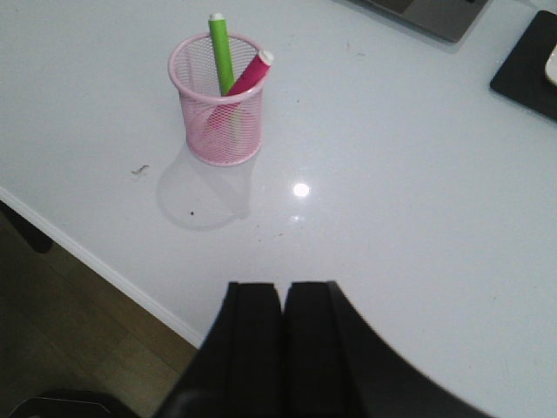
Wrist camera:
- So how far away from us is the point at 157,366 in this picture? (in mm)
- 1110 millimetres
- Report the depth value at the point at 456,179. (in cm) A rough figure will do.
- 46 centimetres
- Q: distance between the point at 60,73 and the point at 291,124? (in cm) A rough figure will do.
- 28 centimetres
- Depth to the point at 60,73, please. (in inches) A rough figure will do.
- 20 inches
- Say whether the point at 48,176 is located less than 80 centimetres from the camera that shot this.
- yep
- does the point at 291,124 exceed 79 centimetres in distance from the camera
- nope
